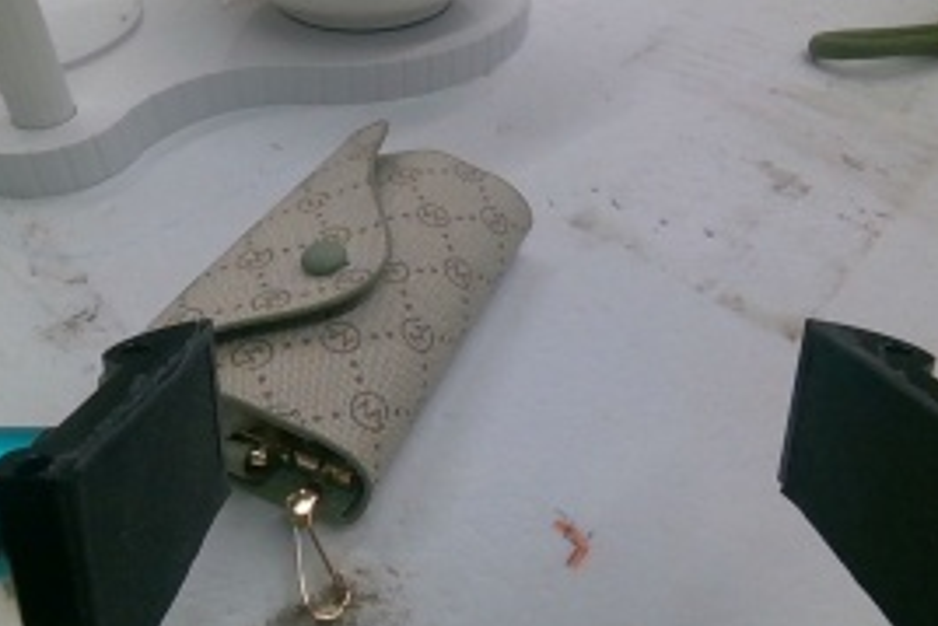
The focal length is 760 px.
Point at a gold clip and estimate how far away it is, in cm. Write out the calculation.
Position in the image: (327, 610)
Edges: (292, 496), (334, 618)
Size in the image = √((334 - 292)² + (618 - 496)²) = 129 px
Actual size ≈ 2.6 cm
Depth = focal length · actual size / size in the image = 760 · 2.6 / 129 = 15.3 cm
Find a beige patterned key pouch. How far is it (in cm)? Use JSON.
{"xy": [341, 295], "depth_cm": 16.3}
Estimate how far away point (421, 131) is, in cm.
27.0
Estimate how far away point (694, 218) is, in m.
0.24
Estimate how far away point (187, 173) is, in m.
0.25
